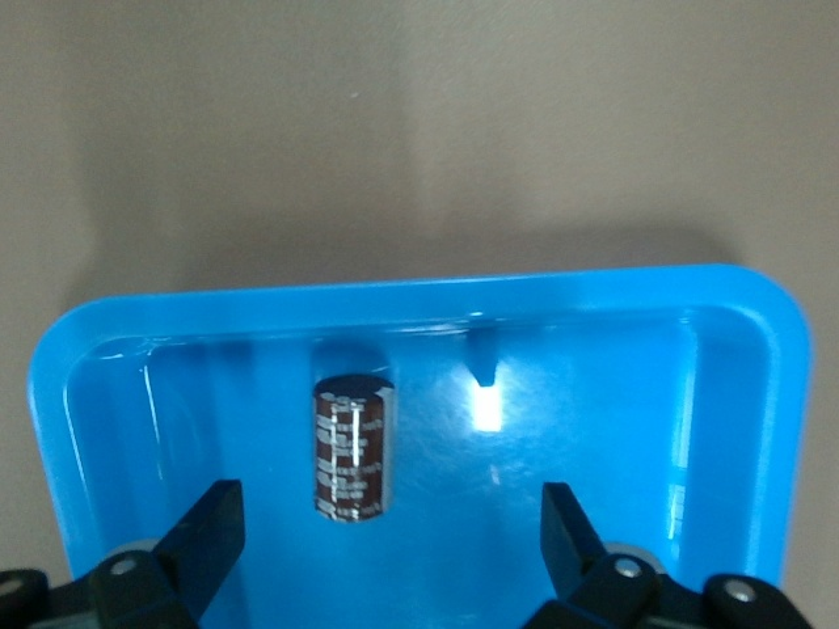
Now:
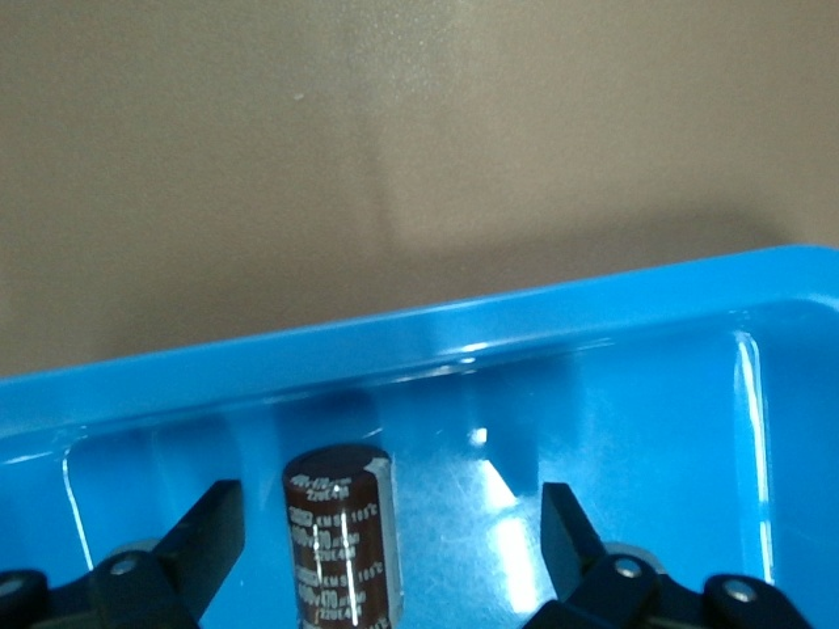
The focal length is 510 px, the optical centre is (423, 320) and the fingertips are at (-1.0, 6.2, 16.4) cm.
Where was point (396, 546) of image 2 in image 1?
[393, 454]
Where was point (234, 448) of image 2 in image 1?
[276, 366]
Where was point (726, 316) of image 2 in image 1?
[676, 312]
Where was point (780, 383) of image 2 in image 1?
[711, 370]
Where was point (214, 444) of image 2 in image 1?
[262, 361]
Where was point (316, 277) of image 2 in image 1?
[351, 241]
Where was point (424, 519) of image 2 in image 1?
[415, 439]
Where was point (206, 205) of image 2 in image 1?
[271, 174]
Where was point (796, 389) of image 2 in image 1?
[723, 379]
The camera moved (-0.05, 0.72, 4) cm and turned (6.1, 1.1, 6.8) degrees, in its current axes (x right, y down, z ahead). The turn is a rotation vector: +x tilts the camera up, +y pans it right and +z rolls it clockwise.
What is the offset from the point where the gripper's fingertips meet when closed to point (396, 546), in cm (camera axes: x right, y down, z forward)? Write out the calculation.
In image 1: (393, 454)
Lens distortion: small
Corrected for the turn = (393, 454) rotated by (-6.1, -1.1, -6.8) degrees = (402, 517)
Disparity in y = 517 − 546 = -29 px
Pixels from centre = 517 − 320 = 197 px
Depth = (focal length × move down − pixels from centre × move ahead) / disparity = (510 × 0.72 − 197 × 4) / (-29) = (367.2 − 788) / (-29) = -420.8 / (-29) = 14.5 cm
Right of the camera = (x − centre x) × depth / focal length = (396 − 423) × 14.5 / 510 = -0.8 cm
Down from the camera = (y − centre y) × depth / focal length = (546 − 320) × 14.5 / 510 = 6.4 cm
From the fingertips = (right, down, depth) − fingertips = (-0.8, 6.4, 14.5) − (-1.0, 6.2, 16.4) = (0.2, 0.2, -1.9) cm
Would the fingertips close on that exact spot? yes
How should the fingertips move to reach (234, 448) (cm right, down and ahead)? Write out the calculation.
In image 1: (276, 366)
Lens distortion: small
Corrected for the turn = (276, 366) rotated by (-6.1, -1.1, -6.8) degrees = (273, 440)
Disparity in x = 273 − 234 = 39 px
Pixels from centre = 273 − 423 = -150 px
Depth = (focal length × move right − pixels from centre × move ahead) / disparity = (510 × (-0.05) − (-150) × 4) / 39 = (-25.5 − (-600)) / 39 = 574.5 / 39 = 14.7 cm
Right of the camera = (x − centre x) × depth / focal length = (234 − 423) × 14.7 / 510 = -5.4 cm
Down from the camera = (y − centre y) × depth / focal length = (448 − 320) × 14.7 / 510 = 3.7 cm
From the fingertips = (right, down, depth) − fingertips = (-5.4, 3.7, 14.7) − (-1.0, 6.2, 16.4) = (-4.4, -2.5, -1.7) cm
Would the fingertips close on that exact spot? no
